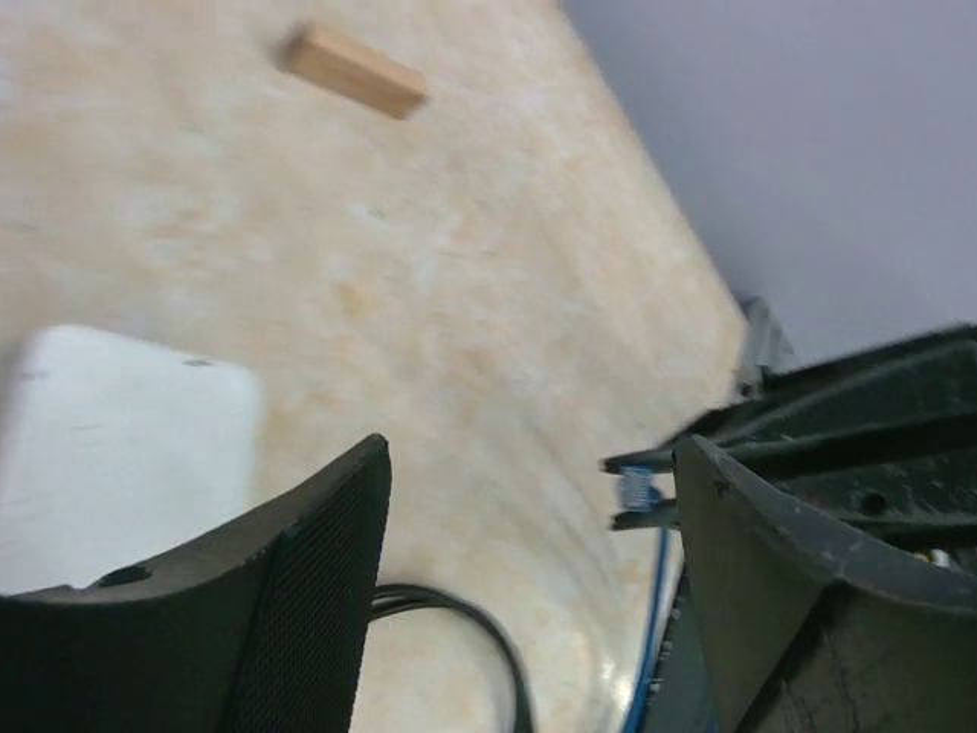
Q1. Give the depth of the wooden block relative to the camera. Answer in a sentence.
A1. Relative to the camera, the wooden block sits at a depth of 33.0cm.

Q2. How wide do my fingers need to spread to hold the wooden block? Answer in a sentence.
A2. A grasp on the wooden block requires a jaw opening of about 2.6cm.

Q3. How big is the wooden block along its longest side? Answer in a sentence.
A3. The real-world length of the wooden block comes to approximately 7.4cm.

